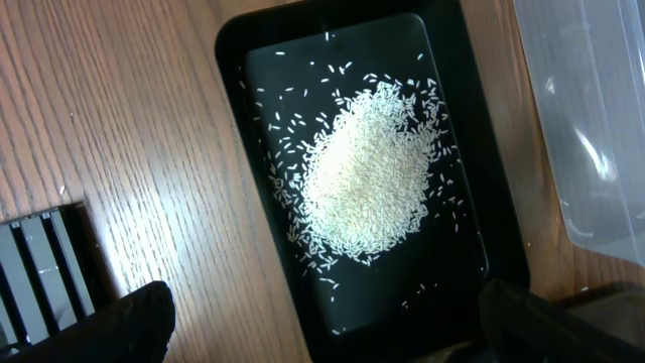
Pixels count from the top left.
Quick sanity check: is the black tray at (x=448, y=260) closer than 10 cm to the end effector tips? Answer in JSON.
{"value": false}
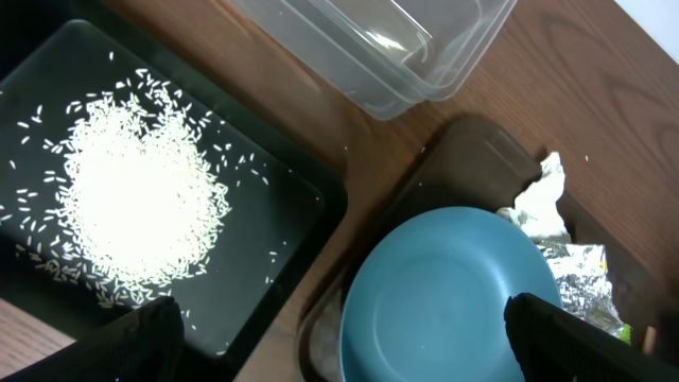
Quick sanity check: is the brown tray at (x=477, y=170) closer than 20 cm to the end effector tips? Answer in JSON.
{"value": false}
